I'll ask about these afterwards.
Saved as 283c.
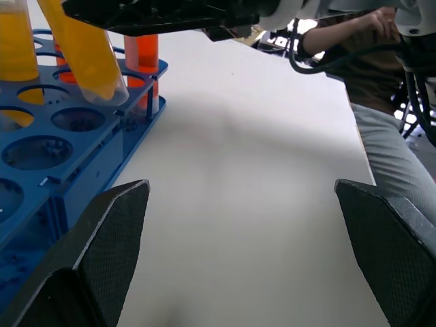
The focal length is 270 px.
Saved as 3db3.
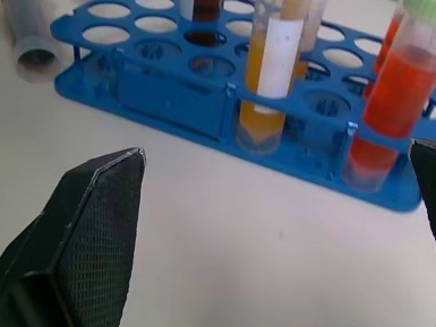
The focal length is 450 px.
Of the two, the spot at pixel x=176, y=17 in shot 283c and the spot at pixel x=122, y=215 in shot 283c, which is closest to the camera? The spot at pixel x=122, y=215 in shot 283c.
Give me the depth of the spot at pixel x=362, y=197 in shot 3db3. 25 cm.
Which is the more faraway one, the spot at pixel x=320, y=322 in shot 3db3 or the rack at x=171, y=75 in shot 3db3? The rack at x=171, y=75 in shot 3db3.
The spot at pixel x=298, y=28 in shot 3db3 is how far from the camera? 22 cm.
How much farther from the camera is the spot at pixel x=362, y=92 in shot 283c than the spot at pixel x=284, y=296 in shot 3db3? 74 cm.
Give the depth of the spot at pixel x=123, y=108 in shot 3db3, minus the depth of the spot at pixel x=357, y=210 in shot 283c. 20 cm.
